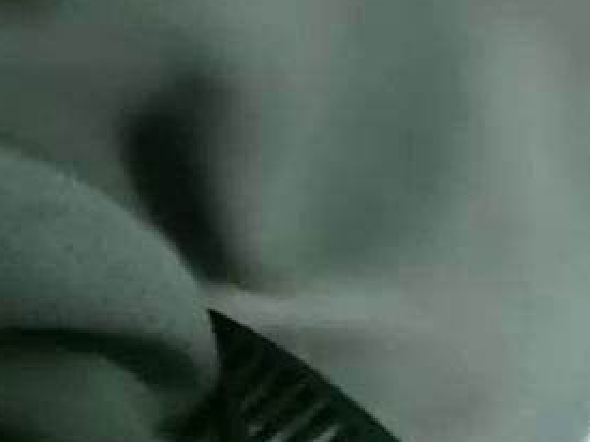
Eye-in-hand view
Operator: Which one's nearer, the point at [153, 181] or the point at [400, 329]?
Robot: point at [153, 181]
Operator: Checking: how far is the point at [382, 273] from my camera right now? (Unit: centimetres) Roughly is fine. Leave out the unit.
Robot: 15
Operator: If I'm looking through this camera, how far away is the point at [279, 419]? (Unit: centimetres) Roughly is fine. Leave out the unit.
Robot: 11
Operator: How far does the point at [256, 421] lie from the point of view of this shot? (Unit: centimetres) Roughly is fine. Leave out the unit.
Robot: 11
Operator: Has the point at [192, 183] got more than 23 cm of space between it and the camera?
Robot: no
